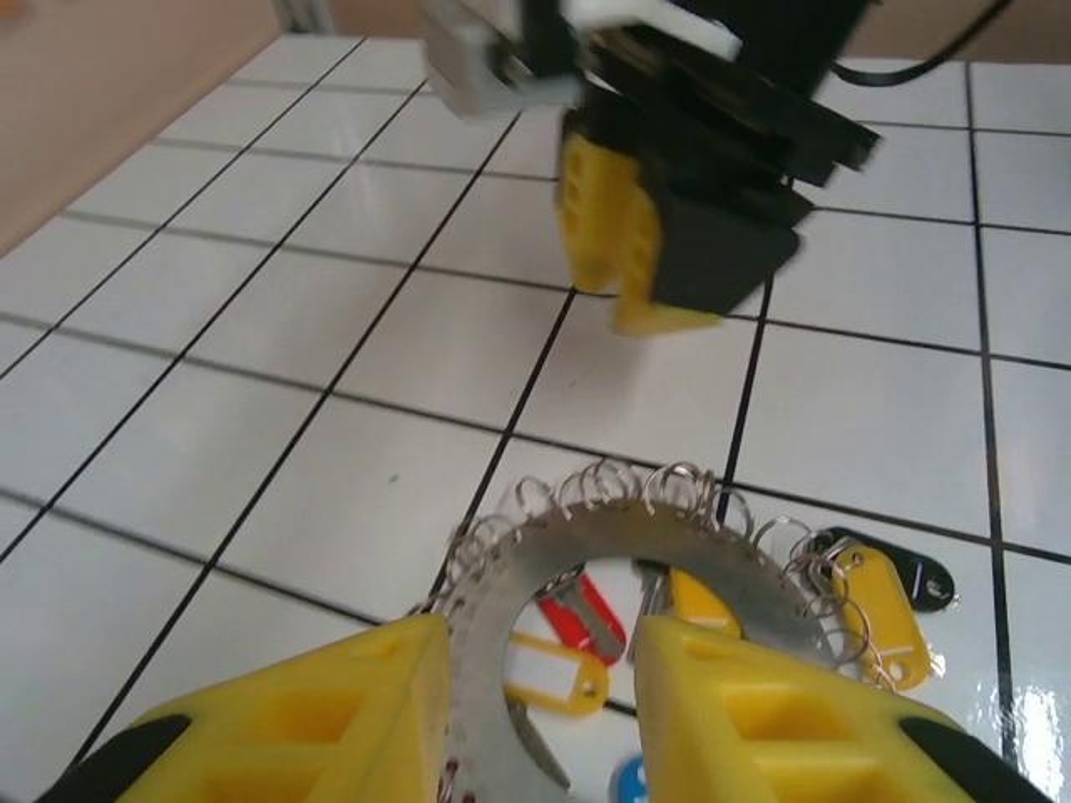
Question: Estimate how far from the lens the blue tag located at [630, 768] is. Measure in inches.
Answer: Roughly 8.4 inches.

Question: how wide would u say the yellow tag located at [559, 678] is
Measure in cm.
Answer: Roughly 2.2 centimeters.

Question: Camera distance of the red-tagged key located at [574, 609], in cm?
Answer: Roughly 24.9 centimeters.

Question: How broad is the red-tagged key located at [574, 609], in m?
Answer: Roughly 0.022 meters.

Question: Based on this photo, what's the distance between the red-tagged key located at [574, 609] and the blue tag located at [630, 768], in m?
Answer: Roughly 0.056 meters.

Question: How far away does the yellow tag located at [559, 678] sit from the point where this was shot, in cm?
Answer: Roughly 23.5 centimeters.

